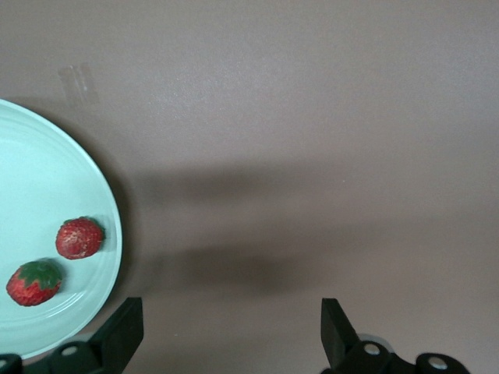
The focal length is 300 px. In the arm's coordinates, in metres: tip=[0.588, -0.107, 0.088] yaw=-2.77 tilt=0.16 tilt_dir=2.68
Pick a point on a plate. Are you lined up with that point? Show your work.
Plate: at (47, 179)
Where the gripper would land: (227, 241)
Offset right in the picture ≈ -0.135 m
Offset up in the picture ≈ 0.058 m
Picture right, in the arm's axes = (cos(yaw), sin(yaw)) = (cos(-2.77), sin(-2.77)) = (-0.932, -0.363)
Picture up, in the arm's axes = (-sin(yaw), cos(yaw)) = (0.363, -0.932)
Move = offset right × picture right + offset up × picture up = -0.135 × (-0.932, -0.363) + 0.058 × (0.363, -0.932) = (0.147, -0.005) m
Target = tip + move = (0.588, -0.107) + (0.147, -0.005) = (0.735, -0.112) m
Length of the move = √(0.147² + (-0.005)²) = 0.147 m
Lined up (within 0.02 m)? 0.147 ≥ 0.02, so no
